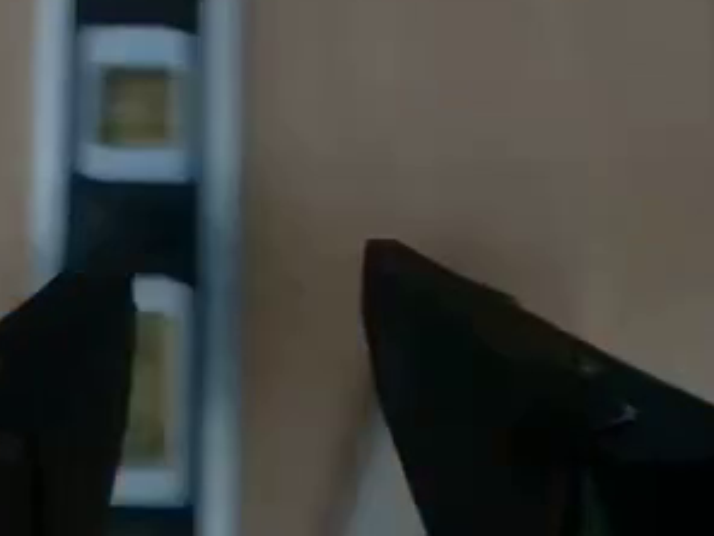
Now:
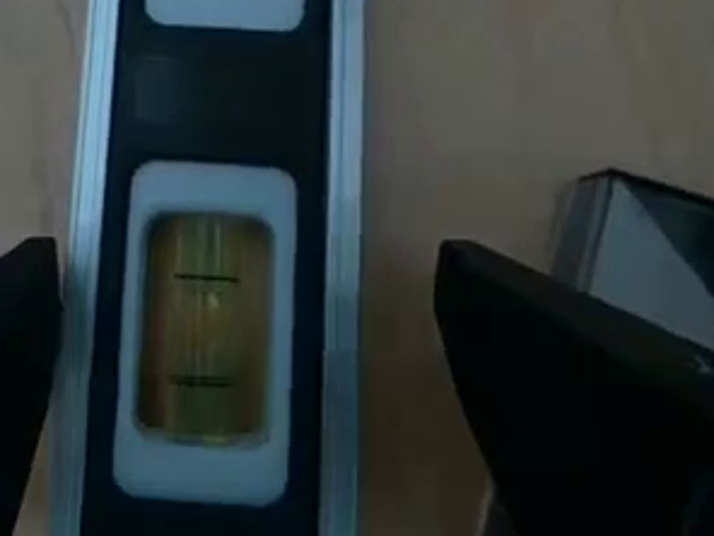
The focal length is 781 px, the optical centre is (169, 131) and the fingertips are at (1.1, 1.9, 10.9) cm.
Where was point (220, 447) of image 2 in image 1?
[144, 470]
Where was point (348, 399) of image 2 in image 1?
[220, 437]
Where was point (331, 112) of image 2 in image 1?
[214, 244]
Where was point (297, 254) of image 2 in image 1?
[192, 339]
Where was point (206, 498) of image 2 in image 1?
[135, 504]
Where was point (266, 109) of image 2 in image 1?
[169, 241]
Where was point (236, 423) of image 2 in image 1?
[155, 453]
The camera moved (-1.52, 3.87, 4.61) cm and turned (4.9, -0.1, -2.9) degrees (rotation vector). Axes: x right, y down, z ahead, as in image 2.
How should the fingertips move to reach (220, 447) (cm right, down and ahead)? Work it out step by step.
In image 1: (144, 470)
Lens distortion: small
Corrected for the turn = (144, 470) rotated by (-4.9, 0.1, 2.9) degrees = (125, 551)
Parallax in y = 551 - 447 = 104 px
Pixels from centre = 551 - 131 = 420 px
Depth = (focal length * move down - pixels from centre * move ahead) / parallax = (781 * 3.87 - 420 * 4.61) / 104 = (3022.47 - 1936.2) / 104 = 1086.27 / 104 = 10.4 cm
Right of the camera = (x - centre x) * depth / focal length = (220 - 169) * 10.4 / 781 = 0.7 cm
Down from the camera = (y - centre y) * depth / focal length = (447 - 131) * 10.4 / 781 = 4.2 cm
From the fingertips = (right, down, depth) - fingertips = (0.7, 4.2, 10.4) - (1.1, 1.9, 10.9) = (-0.4, 2.3, -0.5) cm
Would the fingertips close on that exact spot? no
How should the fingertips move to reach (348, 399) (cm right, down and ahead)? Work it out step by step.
In image 1: (220, 437)
Lens distortion: small
Corrected for the turn = (220, 437) rotated by (-4.9, 0.1, 2.9) degrees = (205, 519)
Parallax in x = 205 - 348 = -143 px
Pixels from centre = 205 - 169 = 36 px
Depth = (focal length * move right - pixels from centre * move ahead) / parallax = (781 * (-1.52) - 36 * 4.61) / (-143) = (-1187.12 - 165.96) / (-143) = -1353.08 / (-143) = 9.5 cm
Right of the camera = (x - centre x) * depth / focal length = (348 - 169) * 9.5 / 781 = 2.2 cm
Down from the camera = (y - centre y) * depth / focal length = (399 - 131) * 9.5 / 781 = 3.3 cm
From the fingertips = (right, down, depth) - fingertips = (2.2, 3.3, 9.5) - (1.1, 1.9, 10.9) = (1.1, 1.4, -1.4) cm
Would the fingertips close on that exact spot? yes
